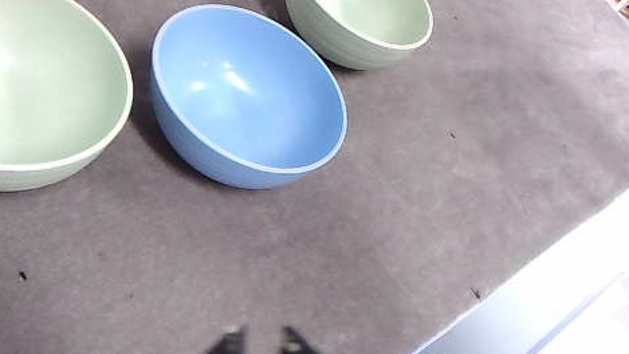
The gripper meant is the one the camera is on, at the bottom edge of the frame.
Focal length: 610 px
- Please estimate how far the blue bowl seen at [247, 102] lies ahead of the gripper tips along its pointing axis. Report lengths in meters.
- 0.342 m
- Is the target, the blue bowl seen at [247, 102], left or right of where the fingers are?
- left
